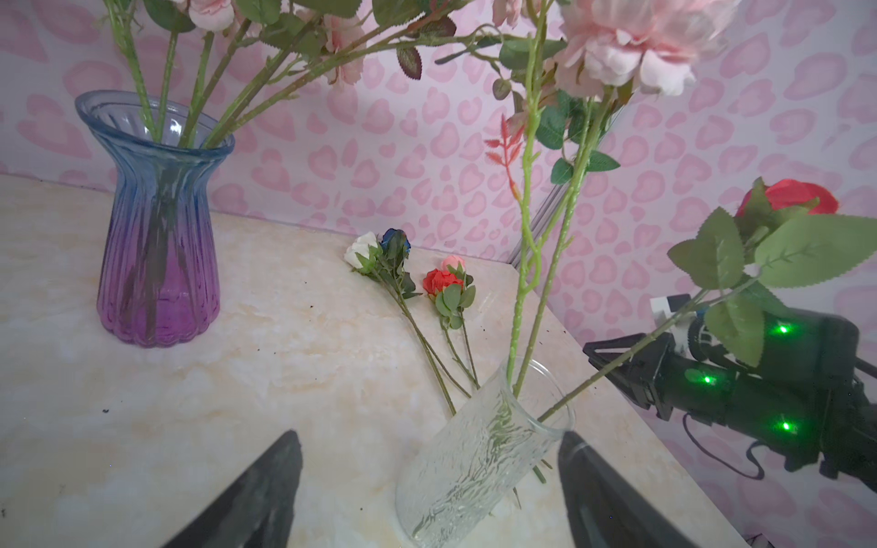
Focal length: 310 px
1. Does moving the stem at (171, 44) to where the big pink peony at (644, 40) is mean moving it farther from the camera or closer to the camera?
Closer
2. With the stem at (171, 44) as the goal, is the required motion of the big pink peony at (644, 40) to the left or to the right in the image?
Left
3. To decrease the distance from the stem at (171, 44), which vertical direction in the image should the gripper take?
Up
